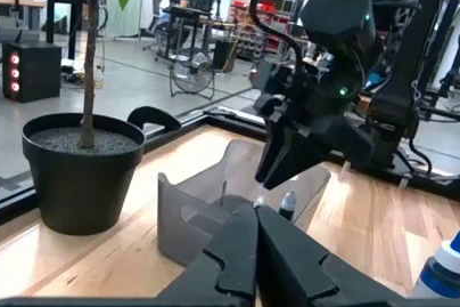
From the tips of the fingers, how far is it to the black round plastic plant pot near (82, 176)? I'd put it at 27.0 centimeters.
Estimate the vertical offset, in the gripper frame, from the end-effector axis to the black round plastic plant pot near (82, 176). Shift 7.3 centimeters down.
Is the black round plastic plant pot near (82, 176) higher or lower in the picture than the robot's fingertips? In the picture, the black round plastic plant pot near (82, 176) appears higher than the robot's fingertips.
